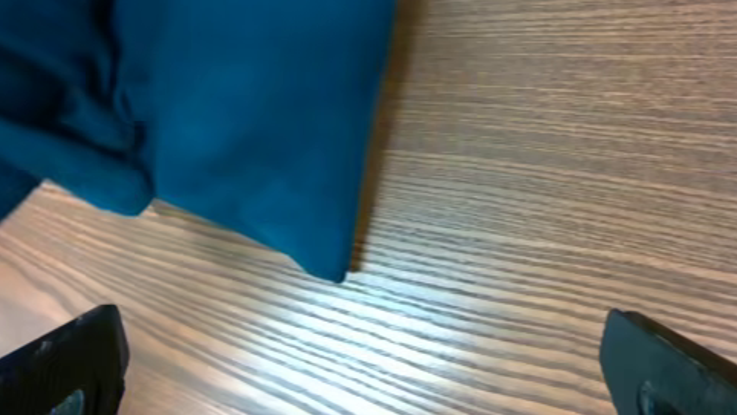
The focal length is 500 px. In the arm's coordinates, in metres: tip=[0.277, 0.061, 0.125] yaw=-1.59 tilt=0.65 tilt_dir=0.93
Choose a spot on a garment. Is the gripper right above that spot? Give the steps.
Garment: at (159, 66)
Spot straight below the gripper: (544, 212)
Gap right in the picture: about -0.209 m
Gap up in the picture: about 0.069 m
Picture right, in the arm's axes = (cos(yaw), sin(yaw)) = (cos(-1.59), sin(-1.59)) = (-0.019, -1.000)
Picture up, in the arm's axes = (-sin(yaw), cos(yaw)) = (1.000, -0.019)
Move = gap right * picture right + gap up * picture up = -0.209 * (-0.019, -1.000) + 0.069 * (1.000, -0.019) = (0.073, 0.208) m
Target = tip + move = (0.277, 0.061) + (0.073, 0.208) = (0.350, 0.269) m
Length of the move = sqrt(0.073^2 + 0.208^2) = 0.220 m
Lined up (within 0.02 m)? 0.220 >= 0.02, so no
